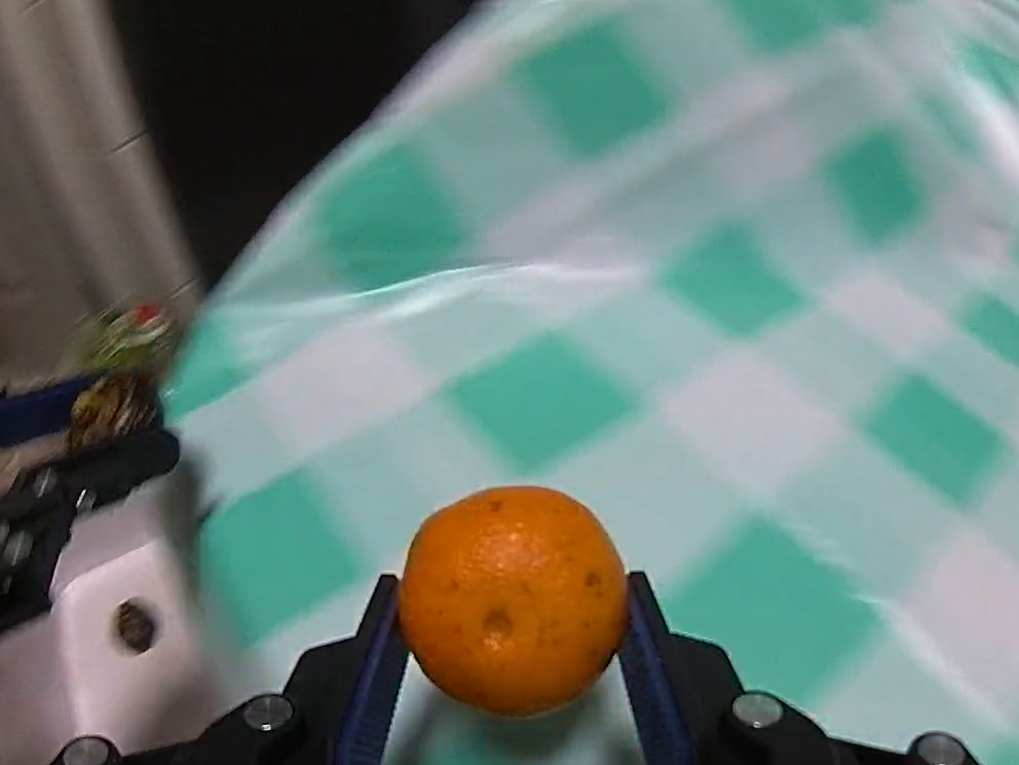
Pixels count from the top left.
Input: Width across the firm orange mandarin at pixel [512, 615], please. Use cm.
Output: about 3.8cm
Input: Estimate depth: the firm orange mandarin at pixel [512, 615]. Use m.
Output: about 0.095m
